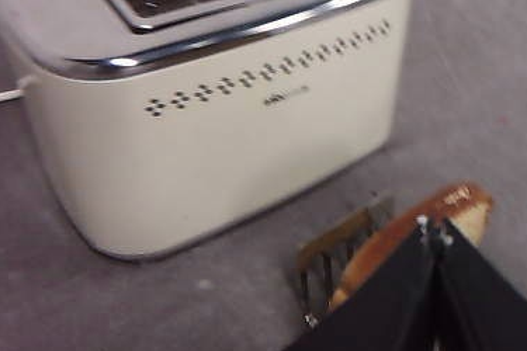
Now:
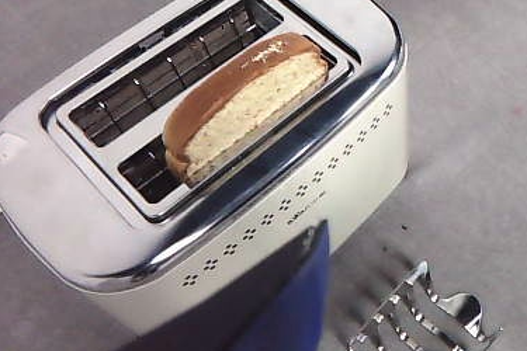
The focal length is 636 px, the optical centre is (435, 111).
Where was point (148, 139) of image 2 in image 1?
out of view
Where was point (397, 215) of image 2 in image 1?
[368, 183]
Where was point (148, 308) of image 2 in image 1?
[104, 125]
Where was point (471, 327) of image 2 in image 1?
hidden
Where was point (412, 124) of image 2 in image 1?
[400, 113]
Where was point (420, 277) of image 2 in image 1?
hidden
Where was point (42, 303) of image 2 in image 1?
out of view
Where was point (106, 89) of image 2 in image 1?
out of view
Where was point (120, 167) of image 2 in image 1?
out of view
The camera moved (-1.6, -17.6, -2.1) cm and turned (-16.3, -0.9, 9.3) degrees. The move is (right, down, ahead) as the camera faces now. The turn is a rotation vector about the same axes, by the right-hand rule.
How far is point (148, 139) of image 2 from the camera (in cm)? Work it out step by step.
Same point in image 1: out of view, so can't triangulate
Estimated depth ~ 38.0 cm
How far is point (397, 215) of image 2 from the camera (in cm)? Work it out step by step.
Same point in image 1: (368, 183)
Lens distortion: small
Corrected for the turn = (368, 183) rotated by (16.3, 0.9, -9.3) degrees = (375, 11)
Shift in y = 11 - 215 = -204 px
Pixels from centre = 11 - 111 = -100 px
Depth = (focal length * move down - pixels from centre * move ahead) / shift = (636 * (-17.6) - (-100) * (-2.1)) / (-204) = (-11193.6 - 210) / (-204) = -11403.6 / (-204) = 55.9 cm
